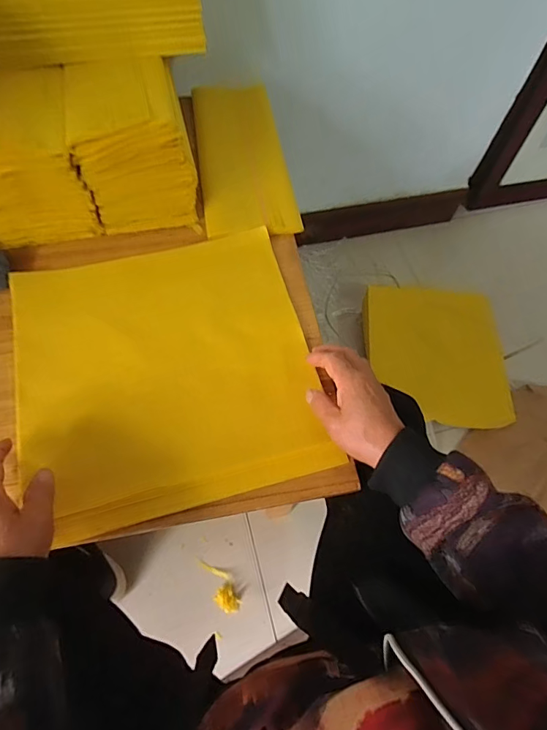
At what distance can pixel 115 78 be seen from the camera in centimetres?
49.2

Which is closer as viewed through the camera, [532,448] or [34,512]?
[34,512]

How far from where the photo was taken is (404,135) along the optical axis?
94.3cm

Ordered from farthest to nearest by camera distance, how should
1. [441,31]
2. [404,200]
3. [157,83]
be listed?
[404,200] → [441,31] → [157,83]

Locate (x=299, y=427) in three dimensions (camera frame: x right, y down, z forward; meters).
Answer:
(0.028, 0.067, 0.438)

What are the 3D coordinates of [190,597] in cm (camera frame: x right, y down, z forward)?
(-15.5, 43.4, 76.5)

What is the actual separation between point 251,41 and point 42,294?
20.38 inches

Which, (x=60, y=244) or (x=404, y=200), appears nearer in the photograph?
(x=60, y=244)

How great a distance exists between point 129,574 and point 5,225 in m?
0.619

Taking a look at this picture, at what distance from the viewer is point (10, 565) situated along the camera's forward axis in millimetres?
287

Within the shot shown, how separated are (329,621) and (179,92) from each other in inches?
30.56

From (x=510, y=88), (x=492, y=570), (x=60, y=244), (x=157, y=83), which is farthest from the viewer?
(x=510, y=88)

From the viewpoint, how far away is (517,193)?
1186 mm

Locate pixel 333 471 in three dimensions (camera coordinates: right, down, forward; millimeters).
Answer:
(62, 109, 422)

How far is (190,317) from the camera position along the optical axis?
477mm

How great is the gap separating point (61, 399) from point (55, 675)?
243mm

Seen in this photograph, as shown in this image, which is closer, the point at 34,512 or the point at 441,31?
the point at 34,512

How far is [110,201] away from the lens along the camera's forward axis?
19.74 inches

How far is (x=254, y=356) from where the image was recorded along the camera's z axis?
46.4 cm

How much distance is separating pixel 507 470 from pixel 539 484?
66 millimetres

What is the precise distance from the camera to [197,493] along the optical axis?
1.319 feet

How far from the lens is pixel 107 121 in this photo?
447 millimetres

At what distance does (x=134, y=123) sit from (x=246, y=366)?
0.932 ft
